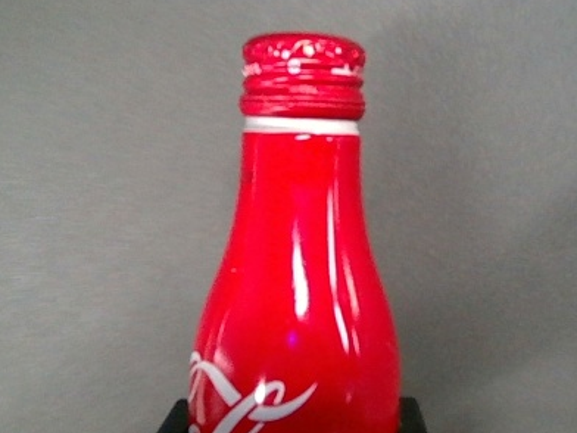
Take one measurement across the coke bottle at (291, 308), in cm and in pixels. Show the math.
Real span ≈ 4.0 cm
Opposite edges: (205, 308), (387, 308)
Apparent span = 387 − 205 = 182 px
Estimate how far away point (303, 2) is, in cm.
17.7
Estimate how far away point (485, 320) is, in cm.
18.9
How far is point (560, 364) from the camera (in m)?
0.190
